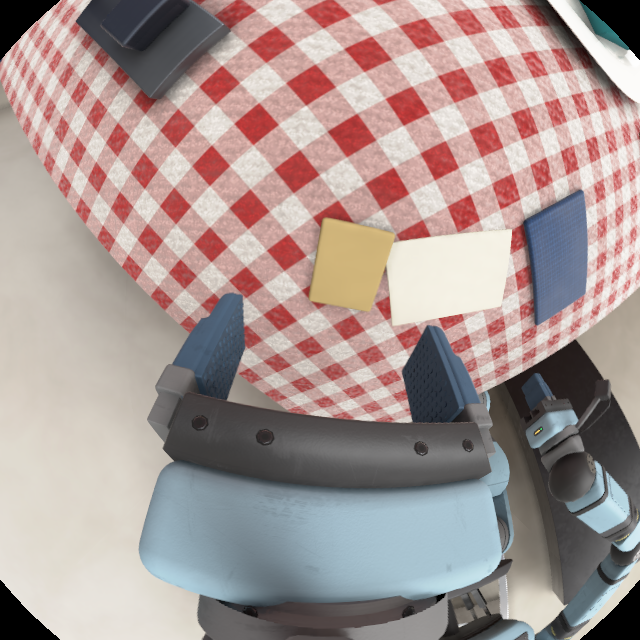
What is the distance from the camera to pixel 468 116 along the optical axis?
0.394 feet

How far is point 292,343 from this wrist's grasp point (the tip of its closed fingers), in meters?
0.15

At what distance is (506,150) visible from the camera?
0.13m

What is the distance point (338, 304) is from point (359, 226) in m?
0.07

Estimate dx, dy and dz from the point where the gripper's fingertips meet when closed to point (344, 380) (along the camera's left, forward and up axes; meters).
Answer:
(-0.025, 0.176, -0.067)

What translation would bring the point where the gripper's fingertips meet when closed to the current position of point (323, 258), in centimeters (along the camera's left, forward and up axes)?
(0.3, 7.0, 6.0)

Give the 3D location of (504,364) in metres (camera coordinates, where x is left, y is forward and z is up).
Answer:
(-0.264, 0.284, -0.064)

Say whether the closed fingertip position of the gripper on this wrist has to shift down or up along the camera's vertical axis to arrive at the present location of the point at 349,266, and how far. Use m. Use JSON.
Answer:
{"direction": "up", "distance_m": 0.054}

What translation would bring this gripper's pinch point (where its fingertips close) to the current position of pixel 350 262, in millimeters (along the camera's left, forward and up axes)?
(-19, 70, 57)

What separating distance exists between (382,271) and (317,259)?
0.06 meters

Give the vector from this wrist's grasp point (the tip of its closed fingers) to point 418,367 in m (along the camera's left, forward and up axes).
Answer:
(-0.046, -0.009, -0.016)

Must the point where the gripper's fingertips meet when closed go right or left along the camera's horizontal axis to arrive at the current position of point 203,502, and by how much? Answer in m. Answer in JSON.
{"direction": "left", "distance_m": 0.032}

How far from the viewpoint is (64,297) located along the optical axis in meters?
0.48

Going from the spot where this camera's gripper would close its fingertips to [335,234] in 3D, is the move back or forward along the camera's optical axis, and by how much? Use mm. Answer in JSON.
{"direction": "forward", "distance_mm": 57}

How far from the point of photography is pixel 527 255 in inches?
7.29

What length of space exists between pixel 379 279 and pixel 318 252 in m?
0.06

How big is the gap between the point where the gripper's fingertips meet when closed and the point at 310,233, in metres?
0.10

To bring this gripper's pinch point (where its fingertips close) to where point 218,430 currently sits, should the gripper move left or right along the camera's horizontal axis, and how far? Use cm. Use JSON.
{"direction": "left", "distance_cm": 3.2}

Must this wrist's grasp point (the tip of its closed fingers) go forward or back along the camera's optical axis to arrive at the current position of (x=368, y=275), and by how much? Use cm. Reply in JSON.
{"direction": "forward", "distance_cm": 7.6}
